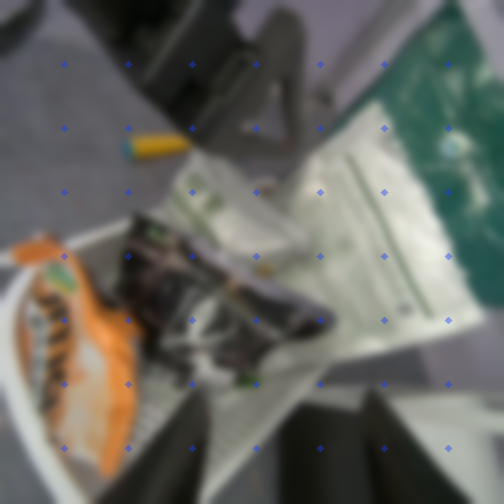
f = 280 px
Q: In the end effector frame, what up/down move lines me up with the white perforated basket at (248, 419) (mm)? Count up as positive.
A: -206
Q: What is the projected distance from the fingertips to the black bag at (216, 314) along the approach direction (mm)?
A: 139
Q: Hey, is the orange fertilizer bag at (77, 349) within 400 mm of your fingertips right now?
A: Yes
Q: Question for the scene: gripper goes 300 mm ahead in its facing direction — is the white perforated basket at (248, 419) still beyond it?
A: No
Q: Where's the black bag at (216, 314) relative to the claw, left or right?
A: left
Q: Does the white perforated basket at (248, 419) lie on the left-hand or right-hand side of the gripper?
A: left
